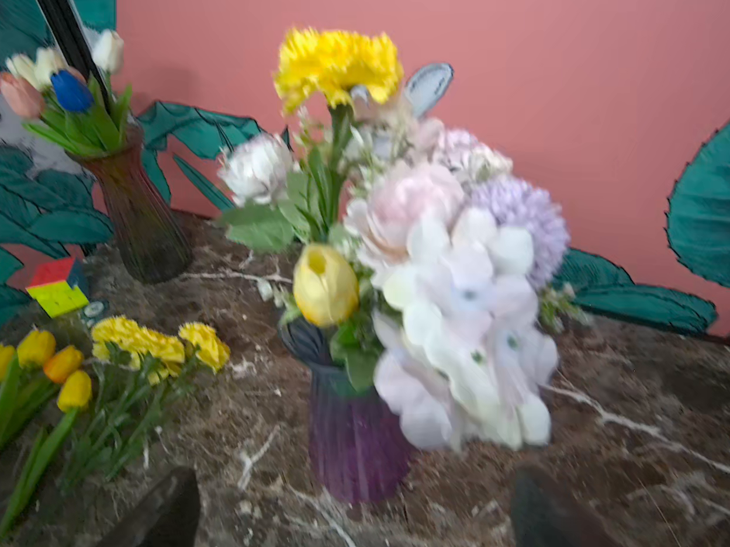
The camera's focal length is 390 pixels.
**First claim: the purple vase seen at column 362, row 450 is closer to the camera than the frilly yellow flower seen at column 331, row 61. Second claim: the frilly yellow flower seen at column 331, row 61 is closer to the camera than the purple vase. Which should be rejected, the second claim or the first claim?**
The first claim

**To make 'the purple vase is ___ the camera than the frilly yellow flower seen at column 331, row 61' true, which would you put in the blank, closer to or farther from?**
Farther from

